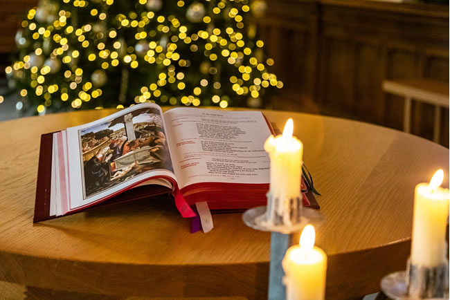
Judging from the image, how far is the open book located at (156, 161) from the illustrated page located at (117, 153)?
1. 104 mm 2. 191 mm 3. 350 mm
1
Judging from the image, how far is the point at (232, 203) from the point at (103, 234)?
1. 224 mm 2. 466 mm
1
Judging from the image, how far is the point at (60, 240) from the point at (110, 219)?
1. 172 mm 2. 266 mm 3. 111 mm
3
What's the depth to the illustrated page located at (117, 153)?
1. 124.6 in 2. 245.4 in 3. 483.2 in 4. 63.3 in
4
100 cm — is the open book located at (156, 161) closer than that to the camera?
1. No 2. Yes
1
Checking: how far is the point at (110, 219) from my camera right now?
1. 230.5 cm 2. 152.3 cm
2
